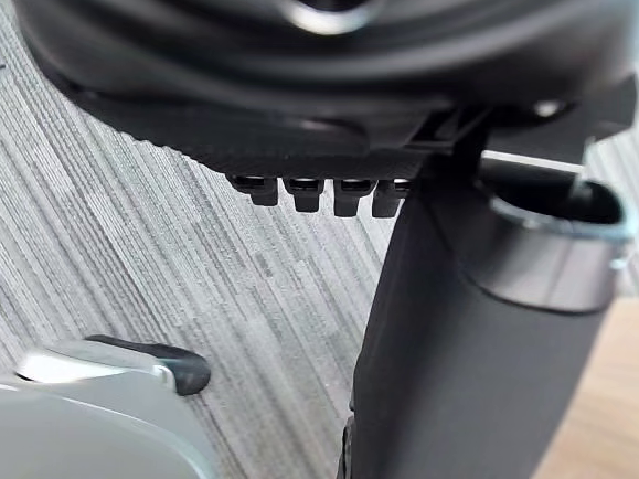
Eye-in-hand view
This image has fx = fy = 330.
Query: The surface at (255, 323) and the surface at (483, 203): which one is nearer to the camera?
A: the surface at (255, 323)
B: the surface at (483, 203)
Result: B
Query: What distance is the surface at (24, 301) from the camera at?
A: 747 millimeters
B: 480 millimeters
Result: B
Query: The surface at (255, 323) to the surface at (483, 203), how far?
A: 577 millimeters
B: 338 millimeters
C: 1679 millimeters
D: 984 millimeters
Result: A
